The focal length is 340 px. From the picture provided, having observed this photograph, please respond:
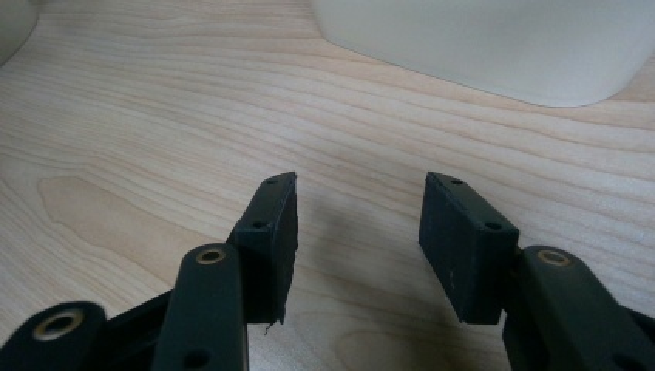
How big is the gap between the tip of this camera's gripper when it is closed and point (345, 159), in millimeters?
26

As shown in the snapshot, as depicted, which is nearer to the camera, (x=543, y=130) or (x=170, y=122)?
(x=543, y=130)

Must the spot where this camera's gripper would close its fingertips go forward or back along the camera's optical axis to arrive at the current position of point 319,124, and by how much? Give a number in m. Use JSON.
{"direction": "forward", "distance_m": 0.033}

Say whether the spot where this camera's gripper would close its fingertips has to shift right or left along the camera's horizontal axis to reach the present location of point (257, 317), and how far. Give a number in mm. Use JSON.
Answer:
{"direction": "left", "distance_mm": 24}

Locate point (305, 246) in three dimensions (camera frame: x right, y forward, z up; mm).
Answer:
(-8, 119, -22)

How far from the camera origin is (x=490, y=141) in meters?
0.122

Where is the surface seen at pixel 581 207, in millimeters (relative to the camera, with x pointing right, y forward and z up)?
(79, 103, -7)

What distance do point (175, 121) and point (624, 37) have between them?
0.179 meters

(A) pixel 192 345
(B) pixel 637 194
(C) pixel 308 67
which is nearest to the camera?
(A) pixel 192 345

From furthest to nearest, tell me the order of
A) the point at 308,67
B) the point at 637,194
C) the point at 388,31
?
1. the point at 308,67
2. the point at 388,31
3. the point at 637,194

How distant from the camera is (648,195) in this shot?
3.94 inches

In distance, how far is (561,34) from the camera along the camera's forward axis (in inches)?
3.93

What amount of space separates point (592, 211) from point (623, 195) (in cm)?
1.1

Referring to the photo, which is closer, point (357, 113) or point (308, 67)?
point (357, 113)

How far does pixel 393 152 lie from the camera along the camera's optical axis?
12.9 cm

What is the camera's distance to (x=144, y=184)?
6.02 inches

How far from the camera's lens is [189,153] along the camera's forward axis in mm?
156

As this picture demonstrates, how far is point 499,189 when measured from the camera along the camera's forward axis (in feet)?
0.367

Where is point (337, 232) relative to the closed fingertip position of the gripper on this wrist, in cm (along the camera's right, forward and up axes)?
(-0.5, 0.6, -1.0)

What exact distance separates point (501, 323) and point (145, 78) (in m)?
0.212

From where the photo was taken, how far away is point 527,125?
0.121 m

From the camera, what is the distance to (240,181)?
0.140m

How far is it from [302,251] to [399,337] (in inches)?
1.65

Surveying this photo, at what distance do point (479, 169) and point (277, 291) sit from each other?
8.3 cm

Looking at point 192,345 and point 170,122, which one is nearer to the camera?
point 192,345

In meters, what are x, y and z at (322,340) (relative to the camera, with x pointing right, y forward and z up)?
(-0.001, 0.102, -0.047)

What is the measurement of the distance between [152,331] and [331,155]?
0.091 meters
